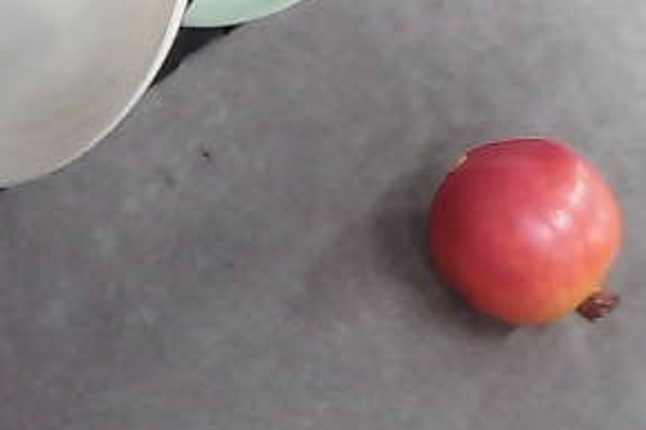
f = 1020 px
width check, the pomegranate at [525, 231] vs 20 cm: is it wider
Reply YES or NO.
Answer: NO
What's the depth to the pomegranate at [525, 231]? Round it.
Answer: Estimated at 41 cm.
